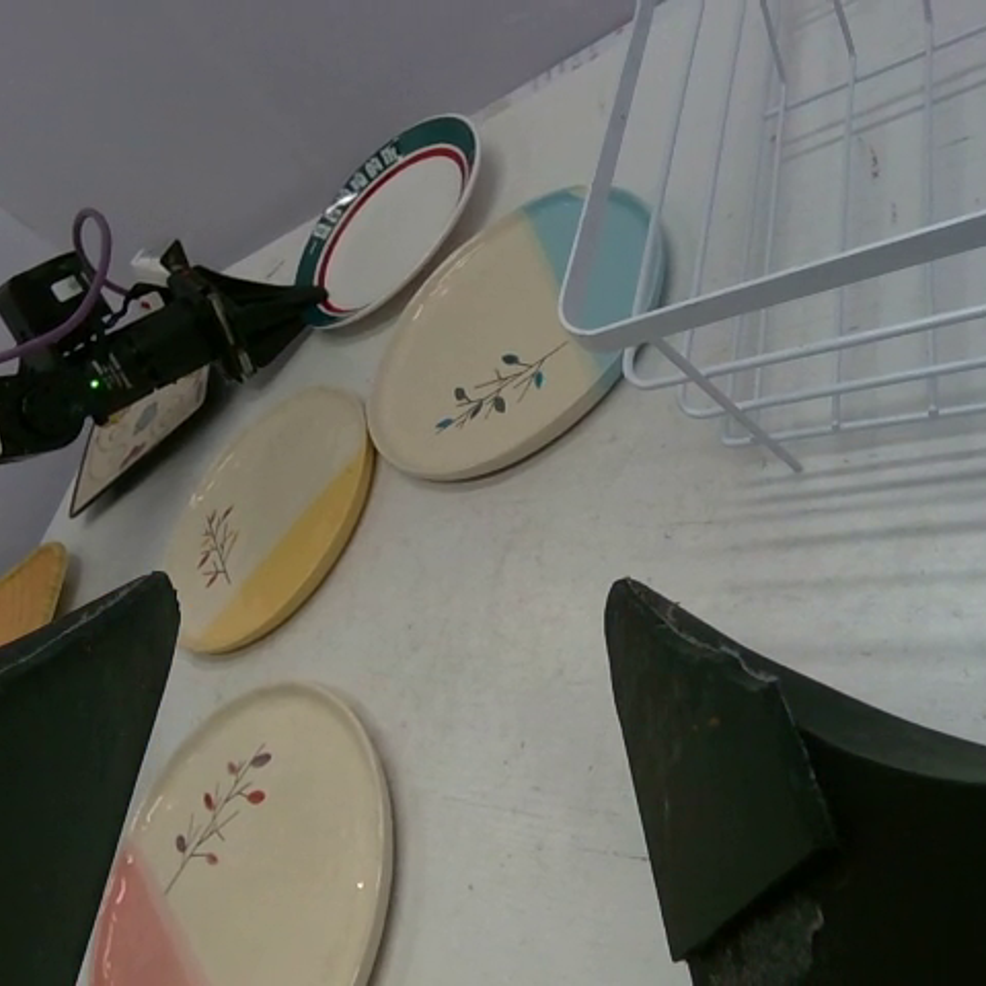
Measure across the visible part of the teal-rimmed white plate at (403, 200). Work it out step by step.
True size: about 20.0 cm
Edges: (310, 321), (464, 120)
Size in pixels = sqrt((464 - 310)^2 + (321 - 120)^2) = 253 px
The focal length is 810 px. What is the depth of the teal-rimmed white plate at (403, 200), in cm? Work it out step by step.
Distance from the camera = focal length * true size / size in pixels = 810 * 20.0 / 253 = 64.0 cm
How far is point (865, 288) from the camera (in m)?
0.33
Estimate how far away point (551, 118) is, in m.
0.59
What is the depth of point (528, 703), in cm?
34.3
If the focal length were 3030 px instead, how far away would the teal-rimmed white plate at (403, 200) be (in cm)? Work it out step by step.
Distance from the camera = focal length * true size / size in pixels = 3030 * 20.0 / 253 = 239.5 cm
